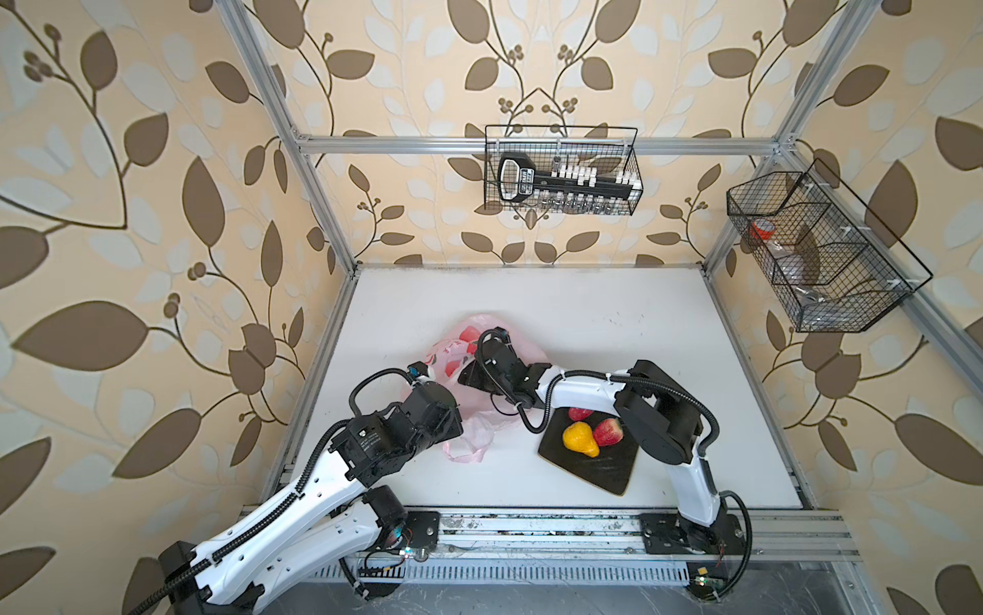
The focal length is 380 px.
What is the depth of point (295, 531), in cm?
45.1
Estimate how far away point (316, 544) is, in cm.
55.4
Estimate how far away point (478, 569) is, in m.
0.720
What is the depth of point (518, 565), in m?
0.723
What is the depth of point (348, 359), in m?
1.023
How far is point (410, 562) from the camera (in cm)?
72.3
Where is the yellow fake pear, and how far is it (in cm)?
(577, 436), 81.4 cm
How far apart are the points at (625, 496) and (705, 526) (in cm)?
18.9
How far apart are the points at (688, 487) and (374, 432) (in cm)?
48.4
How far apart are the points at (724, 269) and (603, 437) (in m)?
0.725
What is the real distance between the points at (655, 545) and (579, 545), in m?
0.148
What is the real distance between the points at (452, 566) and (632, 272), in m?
0.948
